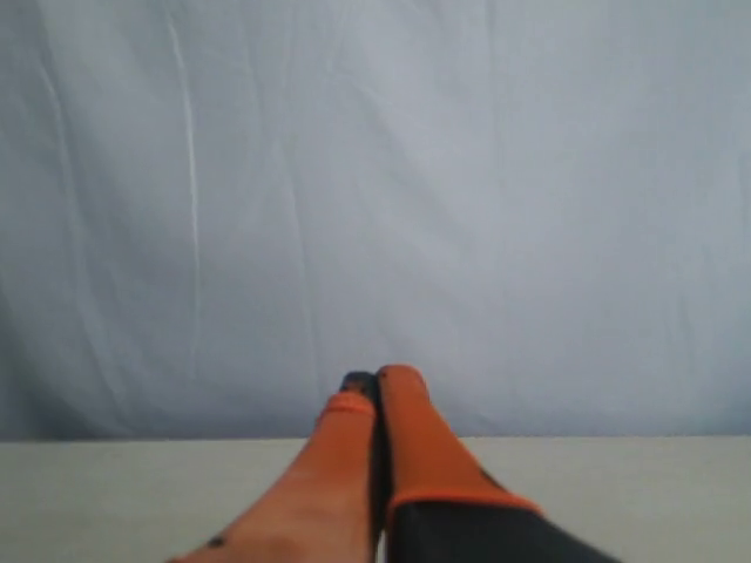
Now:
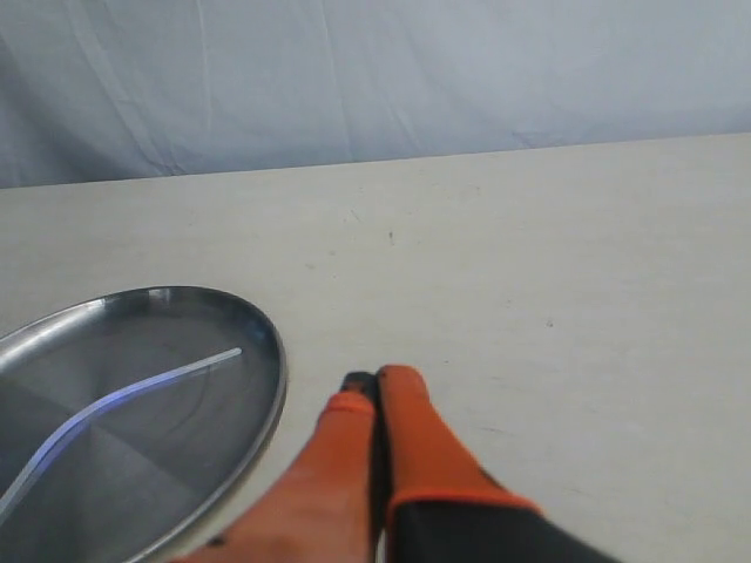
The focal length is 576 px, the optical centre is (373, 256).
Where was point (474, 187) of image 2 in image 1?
hidden
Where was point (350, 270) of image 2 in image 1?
out of view
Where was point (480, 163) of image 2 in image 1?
hidden
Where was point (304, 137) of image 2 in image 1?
[279, 408]
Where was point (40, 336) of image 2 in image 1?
out of view
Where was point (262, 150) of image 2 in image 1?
[236, 418]
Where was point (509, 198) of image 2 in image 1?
hidden
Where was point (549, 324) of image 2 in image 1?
out of view
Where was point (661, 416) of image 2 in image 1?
out of view
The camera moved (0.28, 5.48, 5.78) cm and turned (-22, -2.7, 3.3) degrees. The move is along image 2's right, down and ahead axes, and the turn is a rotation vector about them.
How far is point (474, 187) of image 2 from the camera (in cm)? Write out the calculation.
In image 1: hidden, so can't triangulate
Depth by eye ≈ 59.4 cm
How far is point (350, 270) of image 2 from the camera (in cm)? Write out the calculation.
In image 1: out of view, so can't triangulate
Depth by eye ≈ 49.1 cm
